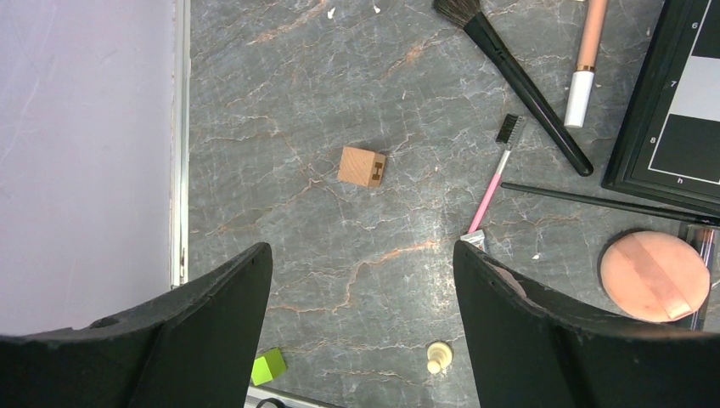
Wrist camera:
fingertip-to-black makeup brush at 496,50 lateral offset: 0.106 meters to the right
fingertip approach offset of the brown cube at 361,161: 0.145 meters
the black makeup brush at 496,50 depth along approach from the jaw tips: 0.196 meters
